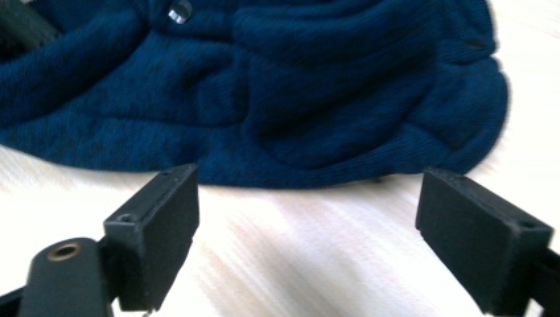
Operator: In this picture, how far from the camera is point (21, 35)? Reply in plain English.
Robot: From the lens, point (21, 35) is about 16cm away.
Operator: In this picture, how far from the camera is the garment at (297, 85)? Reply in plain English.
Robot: From the lens, the garment at (297, 85) is about 13cm away.
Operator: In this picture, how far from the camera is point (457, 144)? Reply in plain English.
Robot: From the lens, point (457, 144) is about 15cm away.
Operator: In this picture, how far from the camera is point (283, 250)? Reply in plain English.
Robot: From the lens, point (283, 250) is about 14cm away.
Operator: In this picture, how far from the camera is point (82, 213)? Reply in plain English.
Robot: From the lens, point (82, 213) is about 15cm away.
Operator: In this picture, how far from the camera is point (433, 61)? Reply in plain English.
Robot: From the lens, point (433, 61) is about 14cm away.
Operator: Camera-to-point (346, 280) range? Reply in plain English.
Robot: Measured from the camera, point (346, 280) is 14cm away.
